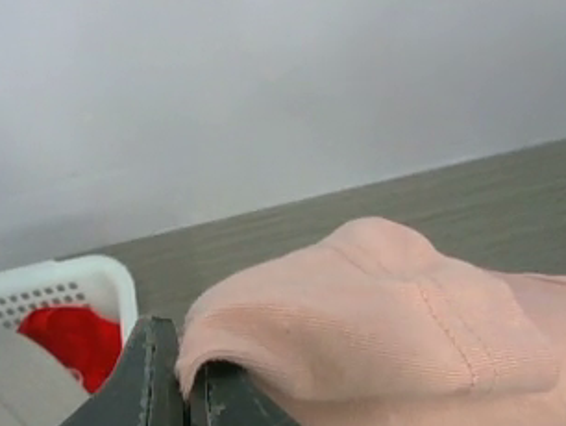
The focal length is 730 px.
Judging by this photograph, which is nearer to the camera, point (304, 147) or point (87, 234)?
point (304, 147)

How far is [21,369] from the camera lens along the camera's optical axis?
510 mm

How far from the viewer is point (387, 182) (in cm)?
67.1

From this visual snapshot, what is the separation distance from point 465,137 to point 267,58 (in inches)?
8.27

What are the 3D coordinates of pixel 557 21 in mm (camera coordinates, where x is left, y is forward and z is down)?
(-192, 542, -134)

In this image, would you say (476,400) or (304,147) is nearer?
(476,400)

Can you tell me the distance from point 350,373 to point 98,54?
0.402 metres

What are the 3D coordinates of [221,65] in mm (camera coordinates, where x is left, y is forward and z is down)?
(45, 514, -103)

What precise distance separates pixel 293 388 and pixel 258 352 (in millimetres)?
10

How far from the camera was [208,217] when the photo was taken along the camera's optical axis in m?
0.673

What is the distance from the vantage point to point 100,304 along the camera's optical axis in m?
0.562

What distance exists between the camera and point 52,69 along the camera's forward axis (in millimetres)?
487

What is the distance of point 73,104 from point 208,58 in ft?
0.341

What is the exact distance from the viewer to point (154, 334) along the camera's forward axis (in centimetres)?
13.1

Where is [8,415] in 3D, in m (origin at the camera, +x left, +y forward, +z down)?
(0.191, 0.480, 0.141)

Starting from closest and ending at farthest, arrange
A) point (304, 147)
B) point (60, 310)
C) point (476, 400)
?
point (476, 400) → point (60, 310) → point (304, 147)

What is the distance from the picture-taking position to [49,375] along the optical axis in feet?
1.670

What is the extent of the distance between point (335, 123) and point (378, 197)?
101 millimetres

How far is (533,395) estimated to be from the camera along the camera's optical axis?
0.510ft

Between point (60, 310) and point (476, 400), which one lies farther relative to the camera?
point (60, 310)

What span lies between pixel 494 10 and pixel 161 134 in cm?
25.4

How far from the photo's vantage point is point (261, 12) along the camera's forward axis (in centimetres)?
48.2

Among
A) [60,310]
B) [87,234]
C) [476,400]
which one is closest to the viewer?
[476,400]
